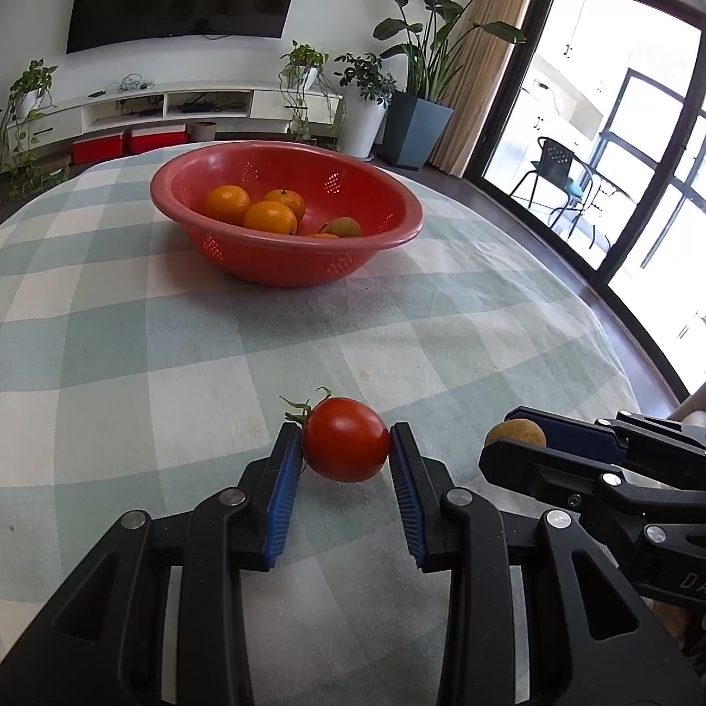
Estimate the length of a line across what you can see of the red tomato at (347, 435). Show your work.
Real span: about 2.9 cm
Edge pixels: (336, 480), (356, 400)
Span in the image = sqrt((356 - 336)^2 + (480 - 400)^2) = 82 px
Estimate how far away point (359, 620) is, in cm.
9.9
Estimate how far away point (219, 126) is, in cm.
172.5
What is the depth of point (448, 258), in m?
0.302
